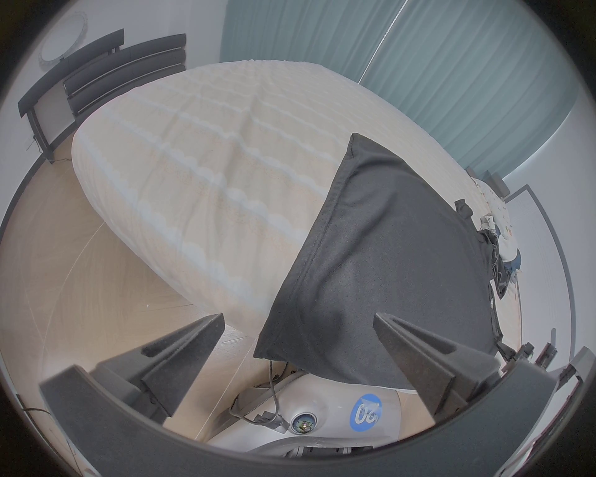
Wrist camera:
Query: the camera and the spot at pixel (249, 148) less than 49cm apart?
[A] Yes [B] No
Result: A
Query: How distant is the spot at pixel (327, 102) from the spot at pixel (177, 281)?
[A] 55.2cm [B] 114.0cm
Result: A
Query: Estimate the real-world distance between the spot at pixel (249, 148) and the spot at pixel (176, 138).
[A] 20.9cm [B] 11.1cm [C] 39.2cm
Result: B
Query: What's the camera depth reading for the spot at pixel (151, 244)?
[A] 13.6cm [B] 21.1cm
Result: A
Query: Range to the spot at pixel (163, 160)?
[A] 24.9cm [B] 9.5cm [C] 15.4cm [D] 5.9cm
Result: C
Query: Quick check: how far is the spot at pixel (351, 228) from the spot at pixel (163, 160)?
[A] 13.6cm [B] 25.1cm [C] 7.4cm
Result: B
